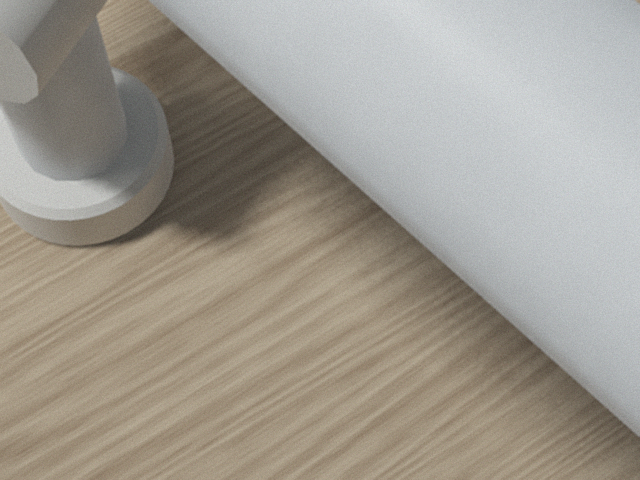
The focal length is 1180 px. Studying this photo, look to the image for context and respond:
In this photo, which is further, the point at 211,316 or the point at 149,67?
the point at 149,67

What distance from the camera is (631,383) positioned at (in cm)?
18.1

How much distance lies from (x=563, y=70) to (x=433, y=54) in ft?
0.066

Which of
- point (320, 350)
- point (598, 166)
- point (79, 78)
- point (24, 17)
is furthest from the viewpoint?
point (320, 350)

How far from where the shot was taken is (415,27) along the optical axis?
7.25 inches

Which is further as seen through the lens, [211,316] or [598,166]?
[211,316]

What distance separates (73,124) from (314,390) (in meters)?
0.169

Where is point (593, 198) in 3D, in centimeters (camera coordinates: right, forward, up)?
(4.0, 17.4, 0.6)

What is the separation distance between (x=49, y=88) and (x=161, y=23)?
0.555 feet

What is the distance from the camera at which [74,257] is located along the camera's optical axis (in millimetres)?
602

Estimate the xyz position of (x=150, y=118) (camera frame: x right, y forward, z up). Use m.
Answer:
(-0.086, 0.599, 0.062)

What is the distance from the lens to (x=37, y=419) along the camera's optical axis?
1.844ft

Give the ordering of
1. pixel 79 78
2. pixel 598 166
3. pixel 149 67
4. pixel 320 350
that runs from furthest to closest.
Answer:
1. pixel 149 67
2. pixel 320 350
3. pixel 79 78
4. pixel 598 166

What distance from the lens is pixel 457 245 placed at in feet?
0.630

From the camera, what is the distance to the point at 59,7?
0.463m

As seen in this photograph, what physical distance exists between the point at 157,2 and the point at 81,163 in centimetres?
35.9

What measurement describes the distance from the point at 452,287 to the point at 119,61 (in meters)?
0.227

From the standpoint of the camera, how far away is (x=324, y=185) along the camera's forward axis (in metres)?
0.620

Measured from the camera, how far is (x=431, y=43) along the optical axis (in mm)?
183

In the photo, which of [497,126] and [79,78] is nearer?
[497,126]

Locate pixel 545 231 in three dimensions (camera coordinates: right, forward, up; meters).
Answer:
(0.034, 0.179, 0.001)

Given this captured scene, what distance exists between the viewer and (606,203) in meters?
0.174

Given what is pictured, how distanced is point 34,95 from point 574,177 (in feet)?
1.129
